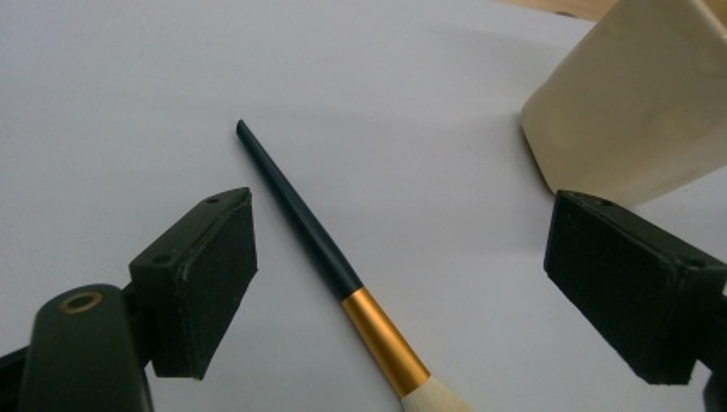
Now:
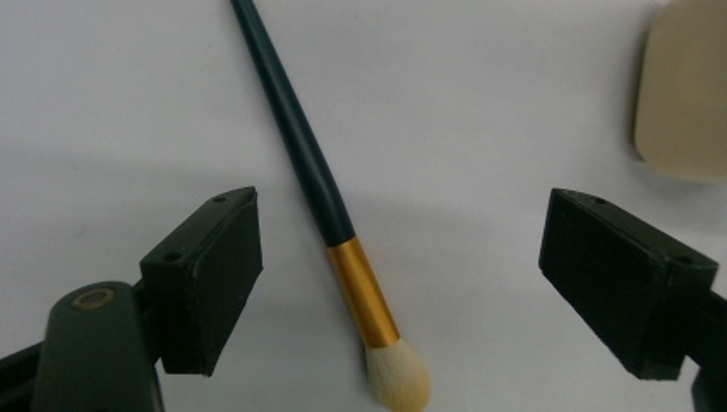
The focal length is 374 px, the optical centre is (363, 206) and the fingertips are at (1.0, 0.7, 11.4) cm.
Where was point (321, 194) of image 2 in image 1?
[324, 255]
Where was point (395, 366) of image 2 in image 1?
[435, 404]
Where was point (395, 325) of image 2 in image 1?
[423, 364]
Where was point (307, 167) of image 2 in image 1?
[308, 233]
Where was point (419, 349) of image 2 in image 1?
[453, 386]
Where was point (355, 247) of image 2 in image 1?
[367, 295]
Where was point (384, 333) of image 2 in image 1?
[415, 374]
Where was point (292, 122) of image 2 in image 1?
[290, 202]
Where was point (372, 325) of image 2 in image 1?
[402, 369]
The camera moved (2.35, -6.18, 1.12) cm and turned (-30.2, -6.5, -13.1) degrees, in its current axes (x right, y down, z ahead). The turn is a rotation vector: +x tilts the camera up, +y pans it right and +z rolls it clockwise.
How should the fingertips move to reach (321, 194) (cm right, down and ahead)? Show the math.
Match in image 1: (324, 255)
Lens distortion: small
With the camera's turn undone = (324, 255) rotated by (30.2, 6.5, 13.1) degrees = (379, 45)
Disparity in y = 45 - 194 = -149 px
Pixels from centre = 45 - 206 = -161 px
Depth = (focal length × move down - pixels from centre × move ahead) / disparity = (374 × (-6.18) - (-161) × 1.12) / (-149) = (-2311.32 - (-180.32)) / (-149) = -2131 / (-149) = 14.3 cm
Right of the camera = (x - centre x) × depth / focal length = (321 - 363) × 14.3 / 374 = -1.6 cm
Down from the camera = (y - centre y) × depth / focal length = (194 - 206) × 14.3 / 374 = -0.5 cm
From the fingertips = (right, down, depth) - fingertips = (-1.6, -0.5, 14.3) - (1.0, 0.7, 11.4) = (-2.6, -1.2, 2.9) cm
Would the fingertips close on that exact spot? no
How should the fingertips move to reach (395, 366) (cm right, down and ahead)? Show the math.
Match in image 1: (435, 404)
Lens distortion: small
With the camera's turn undone = (435, 404) rotated by (30.2, 6.5, 13.1) degrees = (448, 208)
Disparity in y = 208 - 366 = -158 px
Pixels from centre = 208 - 206 = 2 px
Depth = (focal length × move down - pixels from centre × move ahead) / disparity = (374 × (-6.18) - 2 × 1.12) / (-158) = (-2311.32 - 2.24) / (-158) = -2313.56 / (-158) = 14.6 cm
Right of the camera = (x - centre x) × depth / focal length = (395 - 363) × 14.6 / 374 = 1.2 cm
Down from the camera = (y - centre y) × depth / focal length = (366 - 206) × 14.6 / 374 = 6.2 cm
From the fingertips = (right, down, depth) - fingertips = (1.2, 6.2, 14.6) - (1.0, 0.7, 11.4) = (0.2, 5.5, 3.2) cm
Would the fingertips close on that exact spot? no
